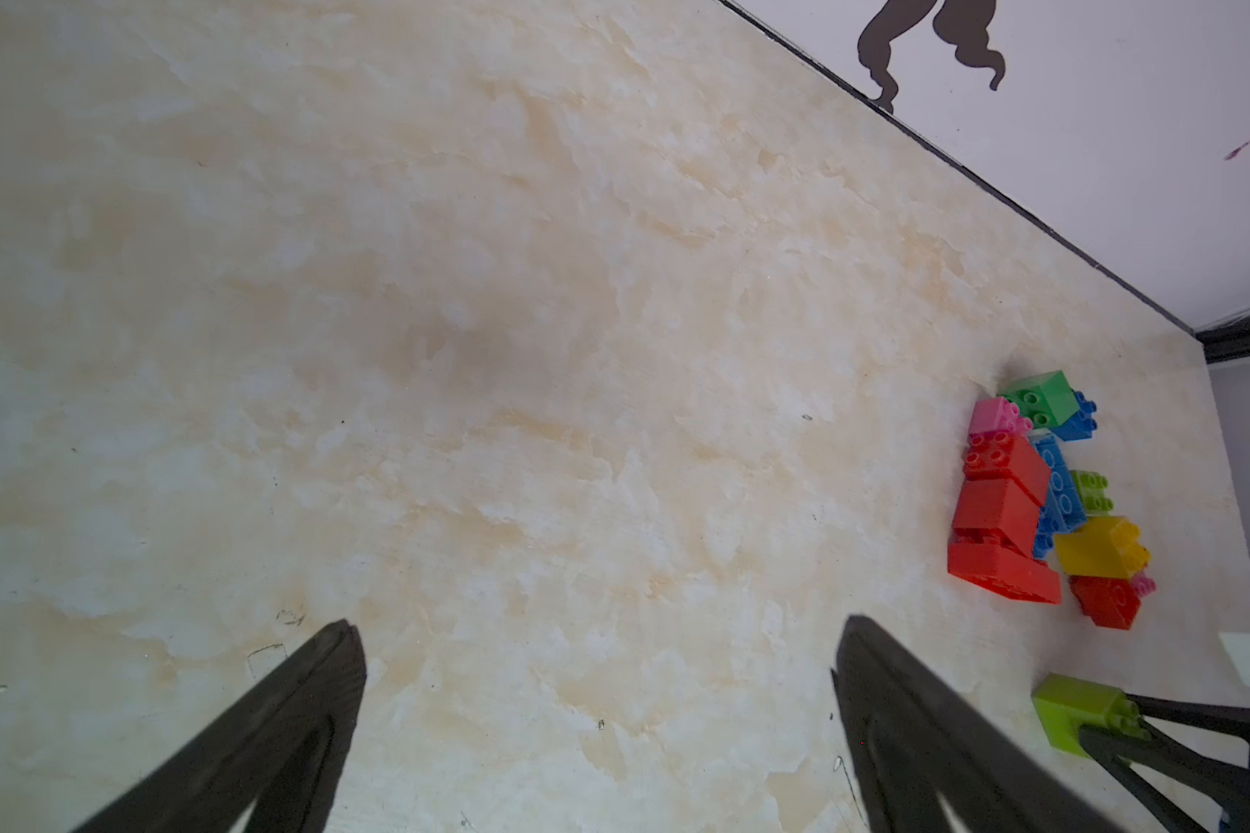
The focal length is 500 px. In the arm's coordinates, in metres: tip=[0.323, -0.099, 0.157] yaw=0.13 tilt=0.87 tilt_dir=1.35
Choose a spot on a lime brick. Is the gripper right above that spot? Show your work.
Lime brick: pixel (1071, 708)
Spot straight below the gripper: (470, 593)
Offset right in the image ~ 0.385 m
Offset up in the image ~ -0.076 m
Image right, in the arm's axes = (cos(yaw), sin(yaw)) = (cos(0.13), sin(0.13)) = (0.992, 0.130)
Image up, in the arm's axes = (-sin(yaw), cos(yaw)) = (-0.130, 0.992)
Move = offset right * image right + offset up * image up = 0.385 * (0.992, 0.130) + (-0.076) * (-0.130, 0.992) = (0.392, -0.025) m
Target = tip + move = (0.323, -0.099) + (0.392, -0.025) = (0.715, -0.124) m
Length of the move = sqrt(0.392**2 + (-0.025)**2) = 0.393 m
Lined up (within 0.02 m)? 0.393 >= 0.02, so no
